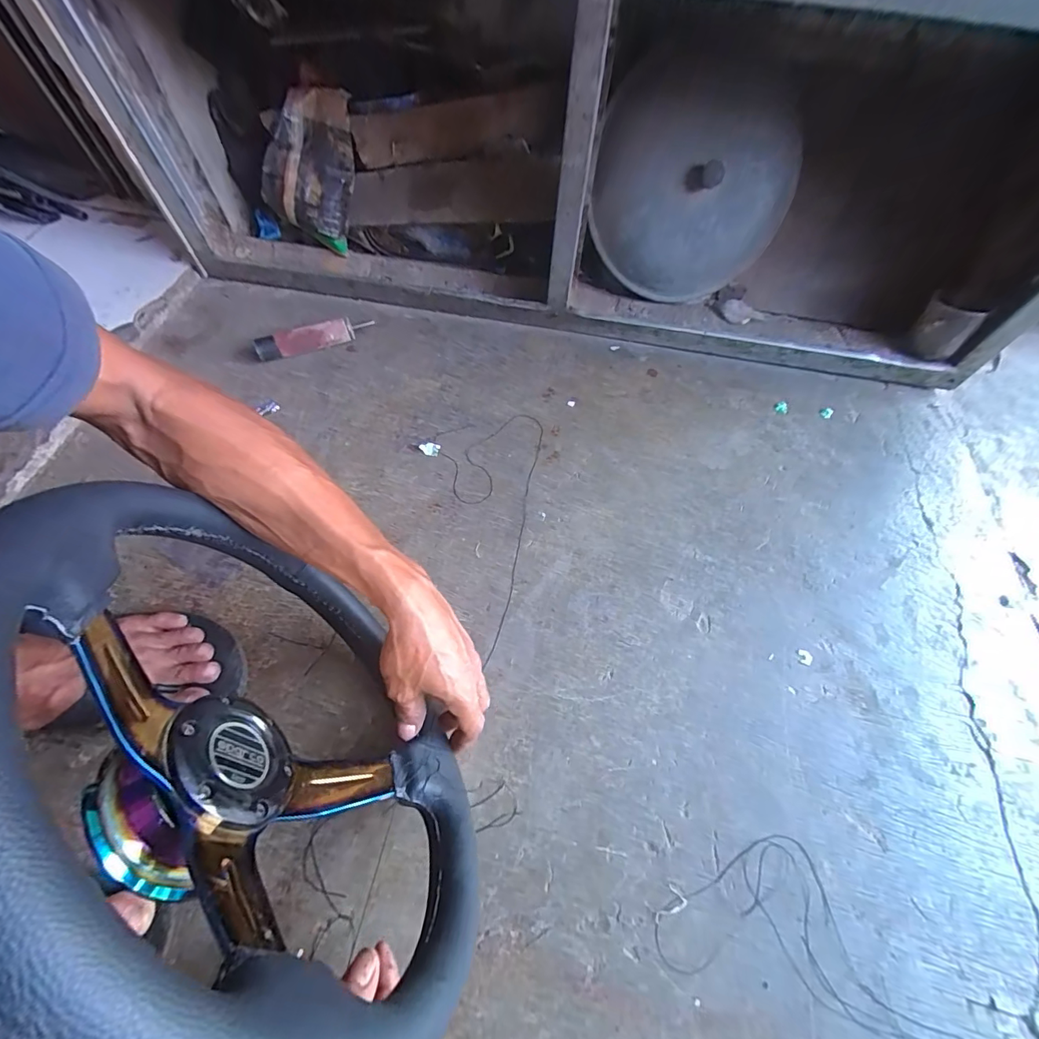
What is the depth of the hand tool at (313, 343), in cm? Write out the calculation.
Opposite edges: (253, 350), (373, 324)
True size parallel to the image plane ≈ 18.4 cm
Apparent size = sqrt((373 - 253)^2 + (350 - 324)^2) = 123 px
Focal length ≈ 440 px
Depth = focal length * true size / apparent size = 440 * 18.4 / 123 = 65.8 cm
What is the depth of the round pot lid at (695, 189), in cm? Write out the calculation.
Opposite edges: (695, 46), (695, 303)
True size parallel to the image plane ≈ 35.9 cm
Apparent size = 303 - 46 = 257 px
Depth = focal length * true size / apparent size = 440 * 35.9 / 257 = 61.5 cm
